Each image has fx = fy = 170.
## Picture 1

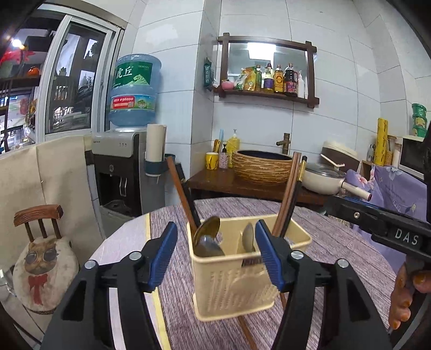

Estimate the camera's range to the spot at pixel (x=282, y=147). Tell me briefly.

I'd estimate 105.0 centimetres.

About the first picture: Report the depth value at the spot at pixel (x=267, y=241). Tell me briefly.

I'd say 9.4 centimetres.

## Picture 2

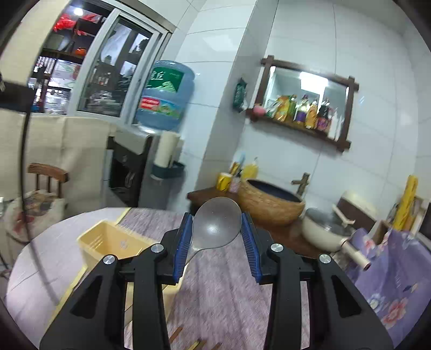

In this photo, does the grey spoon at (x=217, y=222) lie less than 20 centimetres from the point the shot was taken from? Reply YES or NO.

YES

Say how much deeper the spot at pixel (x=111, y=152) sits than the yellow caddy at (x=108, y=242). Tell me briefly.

By about 65.8 centimetres.

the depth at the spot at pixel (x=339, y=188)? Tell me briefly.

The depth is 88.1 centimetres.

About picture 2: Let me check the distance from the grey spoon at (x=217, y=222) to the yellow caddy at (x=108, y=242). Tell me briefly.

20.6 centimetres

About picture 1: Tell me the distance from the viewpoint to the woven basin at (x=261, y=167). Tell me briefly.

Its depth is about 77.4 centimetres.

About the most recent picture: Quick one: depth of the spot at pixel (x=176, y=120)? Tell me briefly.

Roughly 87.7 centimetres from the viewpoint.

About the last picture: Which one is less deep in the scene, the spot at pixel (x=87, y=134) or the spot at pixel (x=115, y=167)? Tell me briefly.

The spot at pixel (x=87, y=134) is in front.

